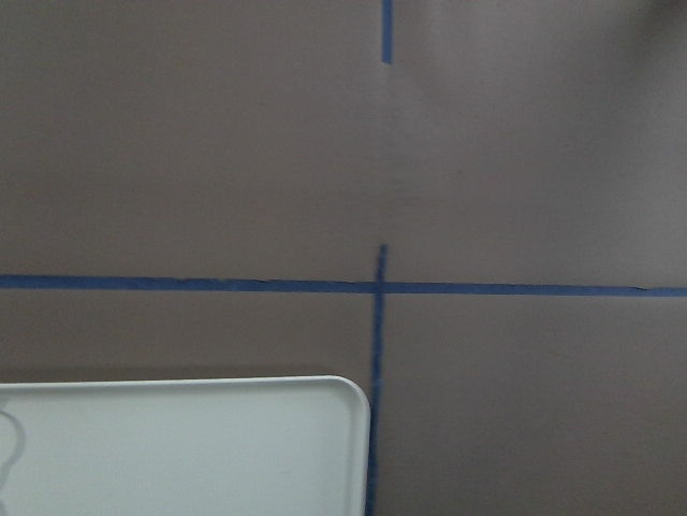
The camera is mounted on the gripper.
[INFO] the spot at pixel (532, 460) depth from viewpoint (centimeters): 45.5
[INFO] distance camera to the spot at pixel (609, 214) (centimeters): 50.4
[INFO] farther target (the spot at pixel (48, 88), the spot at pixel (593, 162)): spot at pixel (593, 162)
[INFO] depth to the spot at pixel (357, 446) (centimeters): 41.0
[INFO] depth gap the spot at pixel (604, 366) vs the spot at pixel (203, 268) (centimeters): 9.3
